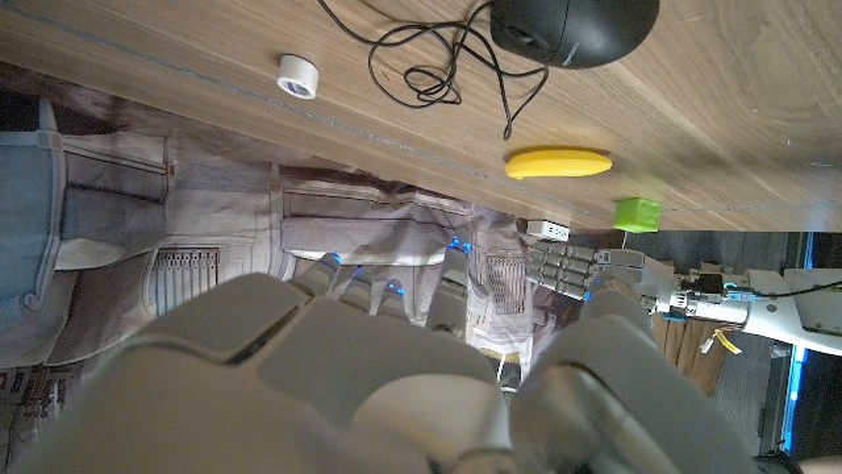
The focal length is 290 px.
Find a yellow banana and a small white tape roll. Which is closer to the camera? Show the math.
Yellow banana: at (559, 162), depth ≈ 42.2 cm
Small white tape roll: at (300, 74), depth ≈ 32.1 cm
Depths: 32.1 < 42.2
Answer: small white tape roll
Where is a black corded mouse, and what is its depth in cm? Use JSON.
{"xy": [572, 30], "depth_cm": 18.8}
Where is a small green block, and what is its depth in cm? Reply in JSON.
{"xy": [641, 213], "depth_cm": 59.2}
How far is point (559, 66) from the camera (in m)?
0.216
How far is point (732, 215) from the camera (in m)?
0.591
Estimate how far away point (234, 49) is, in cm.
33.0
